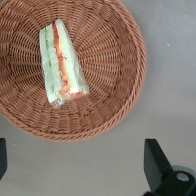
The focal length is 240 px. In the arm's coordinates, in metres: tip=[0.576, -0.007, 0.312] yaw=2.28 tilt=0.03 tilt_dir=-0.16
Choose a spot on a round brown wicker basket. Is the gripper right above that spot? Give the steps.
Round brown wicker basket: at (123, 21)
Spot straight below the gripper: (91, 65)
Error right in the picture ≈ 0.055 m
Error up in the picture ≈ 0.082 m
Picture right, in the arm's axes = (cos(yaw), sin(yaw)) = (cos(2.28), sin(2.28)) = (-0.651, 0.759)
Picture up, in the arm's axes = (-sin(yaw), cos(yaw)) = (-0.759, -0.651)
Move = error right * picture right + error up * picture up = 0.055 * (-0.651, 0.759) + 0.082 * (-0.759, -0.651) = (-0.098, -0.012) m
New position = tip + move = (0.576, -0.007) + (-0.098, -0.012) = (0.478, -0.019) m
Length of the move = sqrt((-0.098)^2 + (-0.012)^2) = 0.099 m
Lined up (within 0.02 m)? 0.099 >= 0.02, so no
